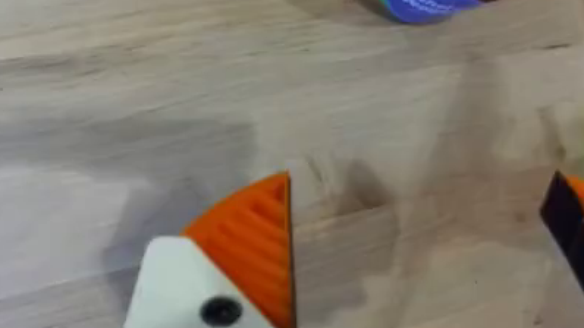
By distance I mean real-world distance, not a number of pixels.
The spot at pixel column 47, row 186 is how far from the spot at pixel column 304, row 40?
Answer:
14.3cm
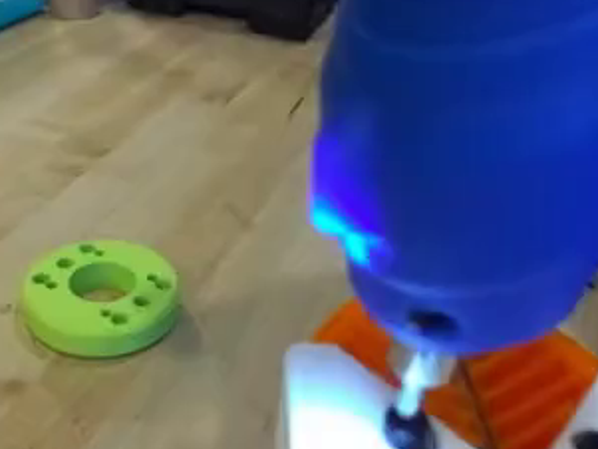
The spot at pixel column 302, row 328 is how far from the spot at pixel column 66, row 358?
Answer:
13.4cm
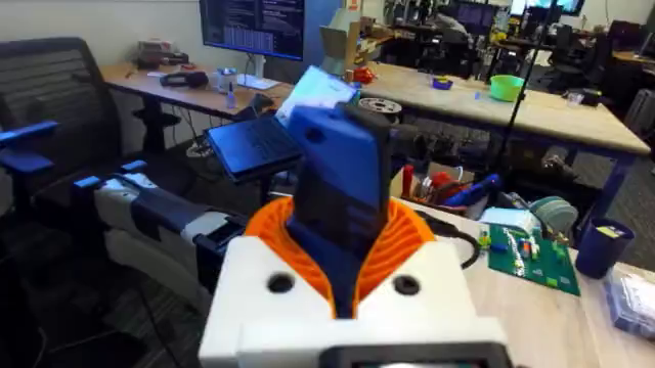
The spot at pixel column 503, row 248 is how far from the spot at pixel column 79, row 53?
Answer:
188.8cm
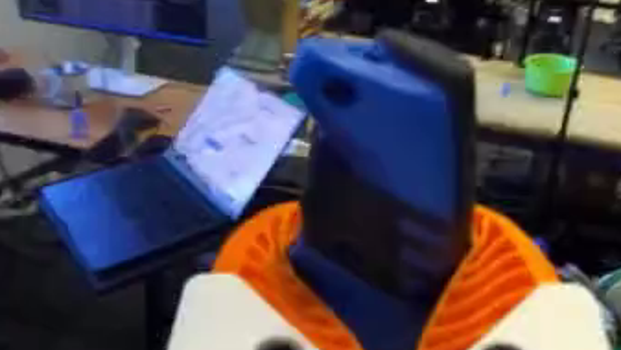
The spot at pixel column 61, row 264 is how far from the spot at pixel column 98, row 198?
Answer:
151.9cm
